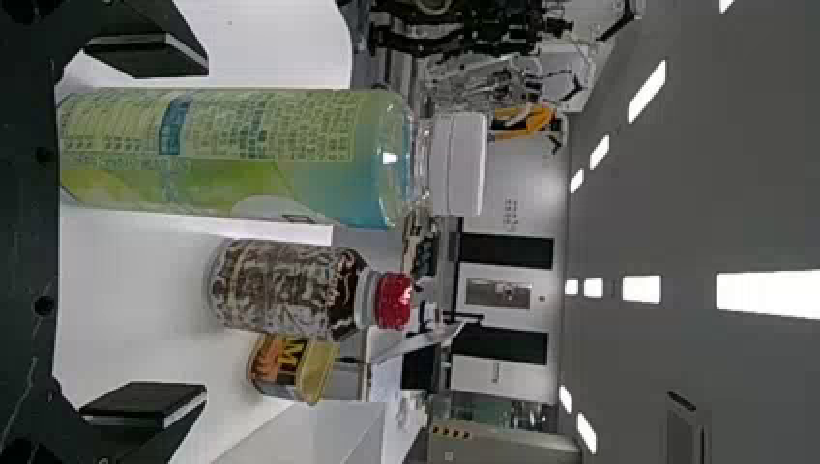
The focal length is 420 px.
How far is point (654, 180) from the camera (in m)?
4.528
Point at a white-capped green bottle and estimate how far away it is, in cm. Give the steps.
Position in the image: (318, 157)
Opposite edges: (270, 219), (273, 89)
Size in the image = √((273 − 270)² + (219 − 89)²) = 130 px
Physical size ≈ 5.0 cm
Depth = focal length × physical size ÷ size in the image = 420 × 5.0 ÷ 130 = 16.2 cm
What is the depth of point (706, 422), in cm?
317.9
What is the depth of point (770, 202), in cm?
269.1
